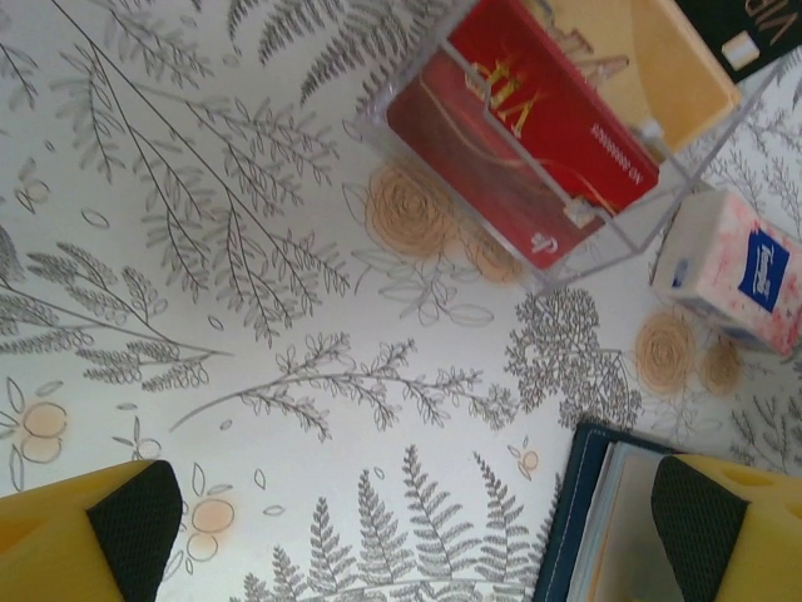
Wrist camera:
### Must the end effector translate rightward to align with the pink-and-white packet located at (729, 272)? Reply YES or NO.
YES

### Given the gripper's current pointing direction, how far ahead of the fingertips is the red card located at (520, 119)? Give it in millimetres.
109 millimetres

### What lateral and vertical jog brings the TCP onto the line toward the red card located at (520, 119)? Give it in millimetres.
right by 38 millimetres, then up by 55 millimetres

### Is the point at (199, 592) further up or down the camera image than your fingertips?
down

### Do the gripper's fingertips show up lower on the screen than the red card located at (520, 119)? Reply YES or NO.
YES

